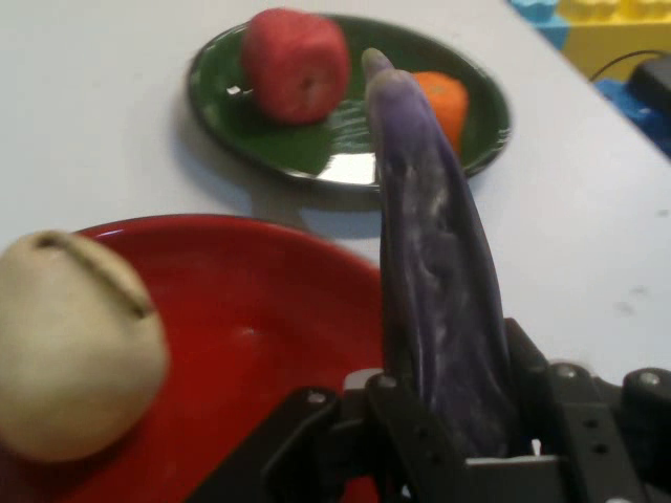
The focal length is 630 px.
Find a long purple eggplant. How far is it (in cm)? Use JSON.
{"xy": [436, 304], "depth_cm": 16.7}
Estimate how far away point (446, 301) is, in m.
0.167
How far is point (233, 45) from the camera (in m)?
0.456
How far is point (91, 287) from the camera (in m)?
0.217
